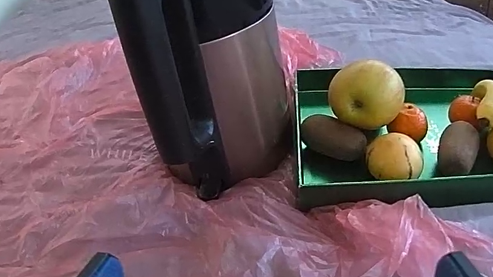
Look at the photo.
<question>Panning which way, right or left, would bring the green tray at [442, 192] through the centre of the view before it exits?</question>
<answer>right</answer>
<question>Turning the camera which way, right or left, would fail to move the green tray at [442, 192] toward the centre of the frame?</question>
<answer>left</answer>
